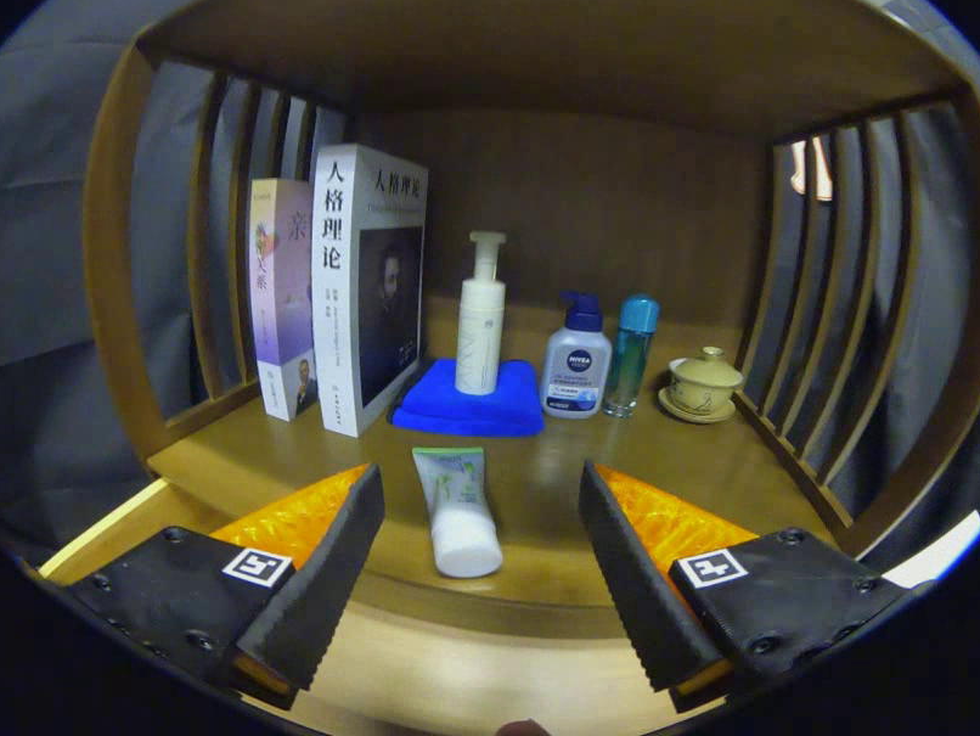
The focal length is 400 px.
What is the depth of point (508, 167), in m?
0.417
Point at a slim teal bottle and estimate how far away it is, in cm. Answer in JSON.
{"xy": [641, 312], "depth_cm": 33.3}
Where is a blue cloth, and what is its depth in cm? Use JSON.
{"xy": [440, 411], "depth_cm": 33.3}
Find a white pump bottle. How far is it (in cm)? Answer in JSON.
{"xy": [478, 344], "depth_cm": 36.1}
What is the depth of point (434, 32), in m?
0.232
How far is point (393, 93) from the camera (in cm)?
36.5
